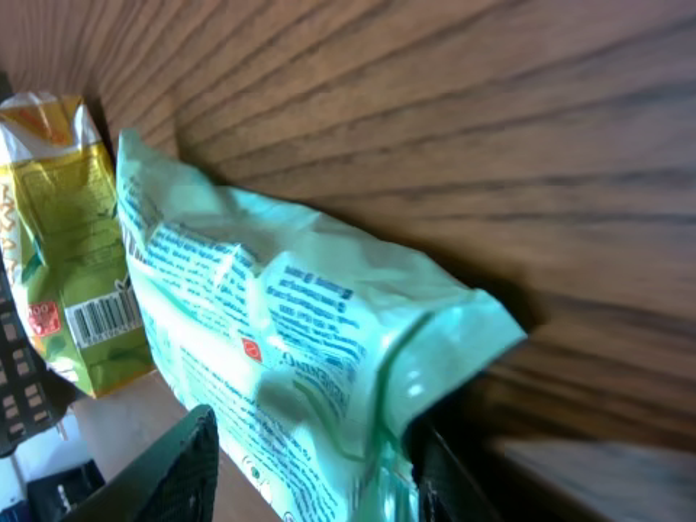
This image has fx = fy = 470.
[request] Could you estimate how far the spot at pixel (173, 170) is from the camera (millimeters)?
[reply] 139 mm
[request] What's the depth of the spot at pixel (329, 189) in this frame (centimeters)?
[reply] 10.2 cm
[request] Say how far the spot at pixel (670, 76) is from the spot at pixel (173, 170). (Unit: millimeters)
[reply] 123 mm
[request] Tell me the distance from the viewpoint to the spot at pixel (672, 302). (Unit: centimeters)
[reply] 6.1 cm
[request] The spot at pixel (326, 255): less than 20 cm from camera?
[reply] yes
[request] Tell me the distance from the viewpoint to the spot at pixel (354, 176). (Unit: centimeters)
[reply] 9.6 cm
